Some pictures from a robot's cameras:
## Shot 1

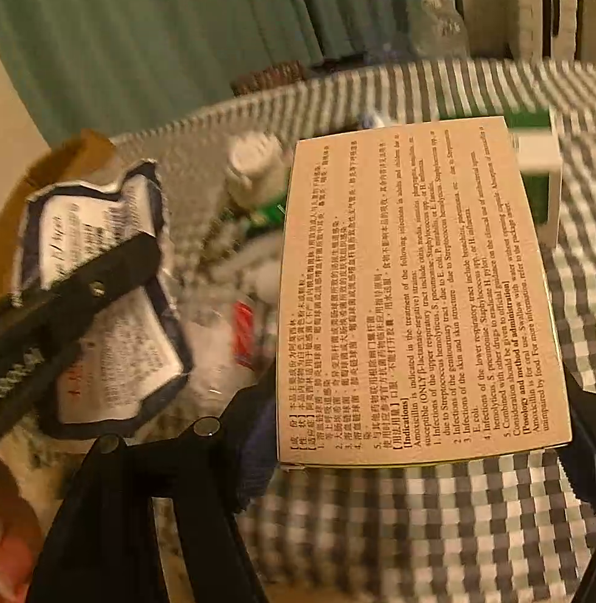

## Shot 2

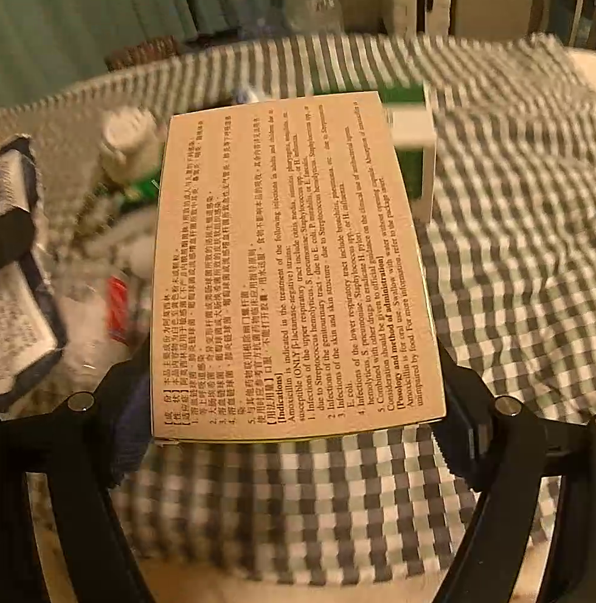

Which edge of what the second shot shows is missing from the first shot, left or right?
Right

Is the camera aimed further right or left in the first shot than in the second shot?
Left

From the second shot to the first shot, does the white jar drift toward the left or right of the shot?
Right

